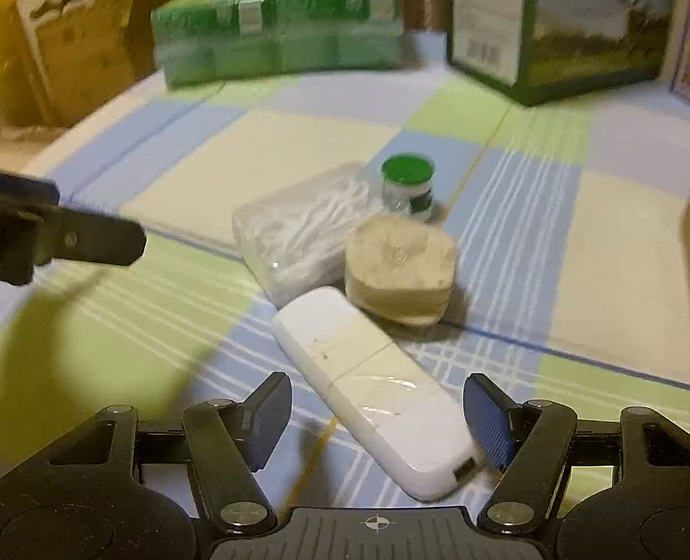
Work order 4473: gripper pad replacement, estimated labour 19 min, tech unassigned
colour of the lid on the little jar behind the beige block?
Green
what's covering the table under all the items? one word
Tablecloth
Tell me the distance from the viewpoint to the white stick @ (375, 391). Give it in inches.
6.7 in
How far does pixel (111, 414) lie from the point of view of this shot (inches)?
3.3 in
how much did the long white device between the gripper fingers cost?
I can't tell what it cost from the photo.
Pixel (307, 158) and pixel (501, 339): which is further from the camera?
pixel (307, 158)
what is distance between pixel (501, 339) and the white stick @ (375, 391)
Give it in inches.
2.8 in
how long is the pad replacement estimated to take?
The pad replacement is estimated at 19 min of labour.
